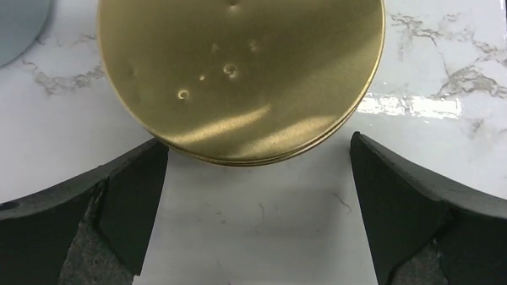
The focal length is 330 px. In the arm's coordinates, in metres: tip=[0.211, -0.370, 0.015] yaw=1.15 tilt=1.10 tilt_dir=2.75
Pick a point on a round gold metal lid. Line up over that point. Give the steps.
Round gold metal lid: at (241, 20)
Going straight down, the gripper lands at: (258, 144)
Offset right in the image ≈ 0.002 m
Offset up in the image ≈ 0.028 m
Image right, in the arm's axes = (cos(yaw), sin(yaw)) = (cos(1.15), sin(1.15)) = (0.408, 0.913)
Image up, in the arm's axes = (-sin(yaw), cos(yaw)) = (-0.913, 0.408)
Move = offset right × image right + offset up × image up = 0.002 × (0.408, 0.913) + 0.028 × (-0.913, 0.408) = (-0.025, 0.013) m
Goal = tip + move = (0.211, -0.370) + (-0.025, 0.013) = (0.186, -0.357) m
Length of the move = √((-0.025)² + 0.013²) = 0.028 m
Already lined up (within 0.02 m)? 0.028 ≥ 0.02, so no
